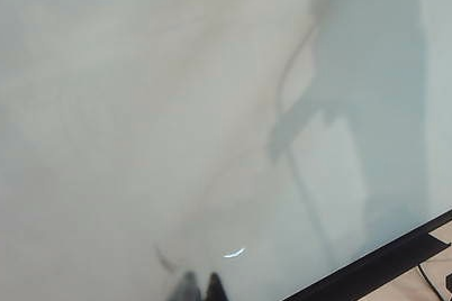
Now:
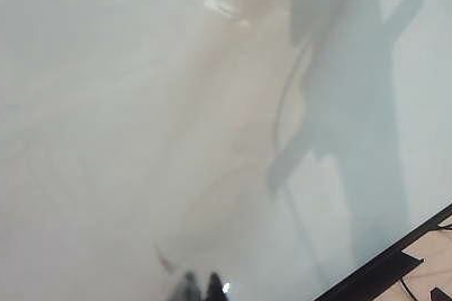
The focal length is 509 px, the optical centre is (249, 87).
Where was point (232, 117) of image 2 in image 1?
[261, 88]
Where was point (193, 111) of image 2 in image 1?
[223, 79]
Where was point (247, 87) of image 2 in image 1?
[280, 58]
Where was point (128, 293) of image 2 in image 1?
[147, 251]
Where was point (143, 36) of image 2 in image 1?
out of view
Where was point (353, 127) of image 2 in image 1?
[385, 108]
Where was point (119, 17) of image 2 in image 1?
out of view
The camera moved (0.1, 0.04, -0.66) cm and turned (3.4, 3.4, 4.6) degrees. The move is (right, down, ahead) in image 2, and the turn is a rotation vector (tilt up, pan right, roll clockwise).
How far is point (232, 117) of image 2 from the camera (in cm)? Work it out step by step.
Match in image 1: (261, 88)
Lens distortion: small
Corrected for the turn = (261, 88) rotated by (-3.4, -3.4, -4.6) degrees = (232, 118)
Shift in y = 118 - 117 = 1 px, too small to triangulate
Depth by eye ≈ 41.7 cm
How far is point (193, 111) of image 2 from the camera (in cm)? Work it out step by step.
Match in image 1: (223, 79)
Lens distortion: small
Corrected for the turn = (223, 79) rotated by (-3.4, -3.4, -4.6) degrees = (193, 113)
Shift in y = 113 - 111 = 2 px, too small to triangulate
Depth by eye ≈ 39.6 cm
